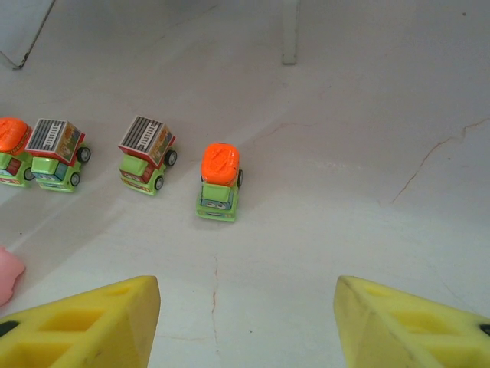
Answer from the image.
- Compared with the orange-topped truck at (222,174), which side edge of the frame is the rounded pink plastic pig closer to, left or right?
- left
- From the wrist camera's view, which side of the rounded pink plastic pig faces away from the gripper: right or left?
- left
